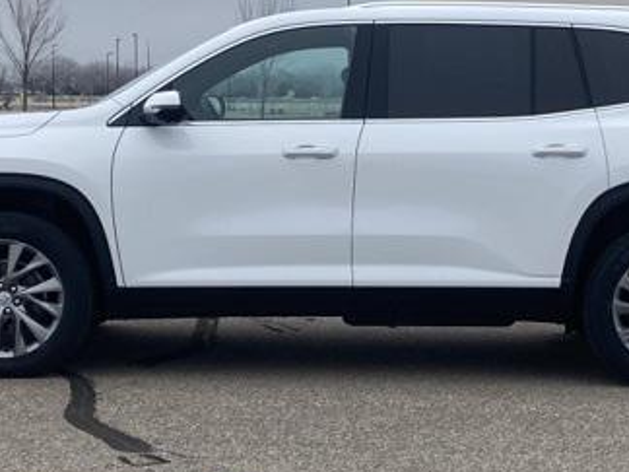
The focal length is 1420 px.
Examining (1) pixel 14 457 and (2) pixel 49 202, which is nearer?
(1) pixel 14 457

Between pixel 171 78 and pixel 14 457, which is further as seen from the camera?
pixel 171 78

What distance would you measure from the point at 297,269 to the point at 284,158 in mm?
555

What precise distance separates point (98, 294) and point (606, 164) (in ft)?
8.69

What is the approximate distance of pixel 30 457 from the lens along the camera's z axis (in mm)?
5731

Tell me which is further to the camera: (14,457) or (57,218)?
(57,218)

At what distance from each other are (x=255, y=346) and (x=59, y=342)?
58.0 inches

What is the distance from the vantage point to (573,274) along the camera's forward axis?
23.2 ft

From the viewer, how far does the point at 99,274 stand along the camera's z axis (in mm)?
7186

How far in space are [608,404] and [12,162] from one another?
10.4 feet

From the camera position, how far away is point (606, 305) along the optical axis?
7.06 meters

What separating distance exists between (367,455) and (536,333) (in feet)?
10.8

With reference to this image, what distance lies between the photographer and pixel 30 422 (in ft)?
20.8

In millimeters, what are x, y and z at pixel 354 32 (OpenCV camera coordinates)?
(205, -1044, 7291)

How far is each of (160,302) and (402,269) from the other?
48.4 inches

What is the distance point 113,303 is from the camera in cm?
718

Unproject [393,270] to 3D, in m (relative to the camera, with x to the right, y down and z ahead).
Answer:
(0.39, 0.17, 7.05)

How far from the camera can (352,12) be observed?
733 centimetres

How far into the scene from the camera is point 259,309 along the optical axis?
7129 mm

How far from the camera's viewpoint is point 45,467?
5.58 meters

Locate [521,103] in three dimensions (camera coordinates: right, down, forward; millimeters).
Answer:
(1047, -668, 7168)
